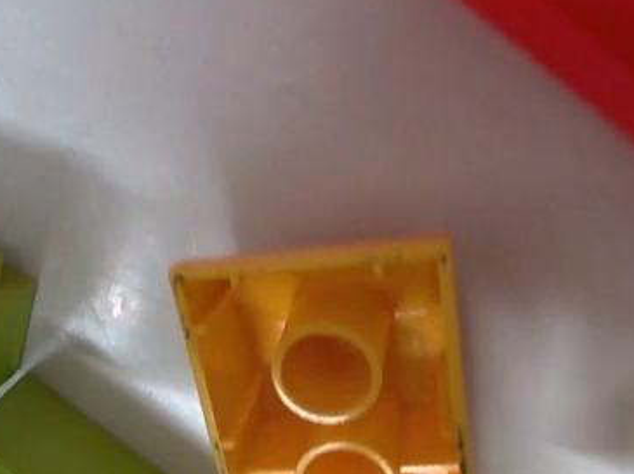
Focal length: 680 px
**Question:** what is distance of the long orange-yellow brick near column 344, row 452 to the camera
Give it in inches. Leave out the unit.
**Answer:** 3.5

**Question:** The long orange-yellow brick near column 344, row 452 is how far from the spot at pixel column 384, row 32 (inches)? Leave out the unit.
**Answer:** 2.1

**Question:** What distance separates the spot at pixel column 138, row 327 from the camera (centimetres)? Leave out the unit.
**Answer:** 10.7

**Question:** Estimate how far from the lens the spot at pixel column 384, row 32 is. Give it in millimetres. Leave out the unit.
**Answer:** 88

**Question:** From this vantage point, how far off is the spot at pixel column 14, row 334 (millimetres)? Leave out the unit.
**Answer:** 105

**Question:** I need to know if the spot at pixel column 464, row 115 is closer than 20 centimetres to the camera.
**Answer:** yes

